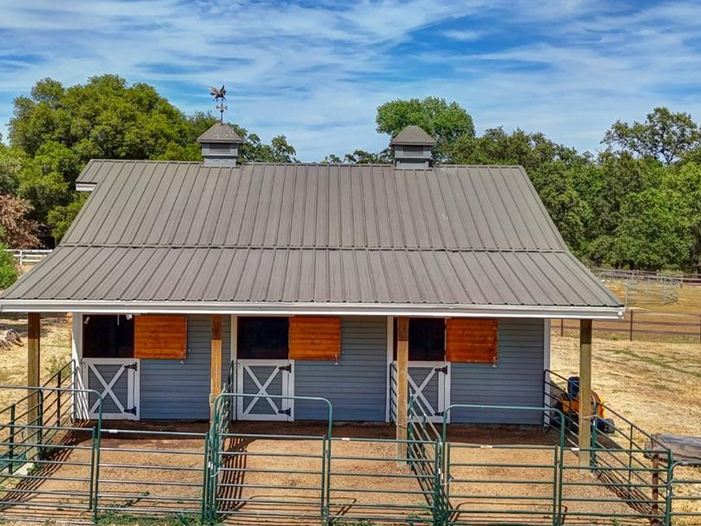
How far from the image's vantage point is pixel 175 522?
886cm

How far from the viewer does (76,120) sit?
131 feet

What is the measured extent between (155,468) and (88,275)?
14.6 ft

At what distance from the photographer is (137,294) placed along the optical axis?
11186 mm

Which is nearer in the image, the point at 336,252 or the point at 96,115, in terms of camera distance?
the point at 336,252

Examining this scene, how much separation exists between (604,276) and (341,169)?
37.0 m

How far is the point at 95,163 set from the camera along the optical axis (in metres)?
16.2

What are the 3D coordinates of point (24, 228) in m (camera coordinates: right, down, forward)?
(-17.40, -1.86, 38.28)

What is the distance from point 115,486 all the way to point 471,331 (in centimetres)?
643

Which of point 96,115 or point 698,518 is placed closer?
point 698,518

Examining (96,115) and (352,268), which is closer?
(352,268)

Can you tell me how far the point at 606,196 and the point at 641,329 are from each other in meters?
31.4

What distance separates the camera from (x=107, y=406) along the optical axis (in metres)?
12.9

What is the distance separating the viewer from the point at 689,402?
17.3 meters

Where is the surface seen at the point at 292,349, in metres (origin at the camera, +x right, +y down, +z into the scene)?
(-1.02, 1.50, 12.75)

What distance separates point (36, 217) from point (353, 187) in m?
31.0

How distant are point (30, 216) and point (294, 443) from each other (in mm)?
34103

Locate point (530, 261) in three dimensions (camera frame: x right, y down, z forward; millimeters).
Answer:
(3244, -36, 13423)

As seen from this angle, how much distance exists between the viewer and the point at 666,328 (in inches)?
1157

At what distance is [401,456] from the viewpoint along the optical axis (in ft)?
37.4

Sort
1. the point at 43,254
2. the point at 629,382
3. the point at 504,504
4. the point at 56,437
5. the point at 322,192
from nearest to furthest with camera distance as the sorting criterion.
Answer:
the point at 504,504 < the point at 56,437 < the point at 322,192 < the point at 629,382 < the point at 43,254

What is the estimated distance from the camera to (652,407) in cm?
1655

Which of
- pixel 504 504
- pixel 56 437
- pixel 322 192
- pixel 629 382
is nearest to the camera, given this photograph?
pixel 504 504
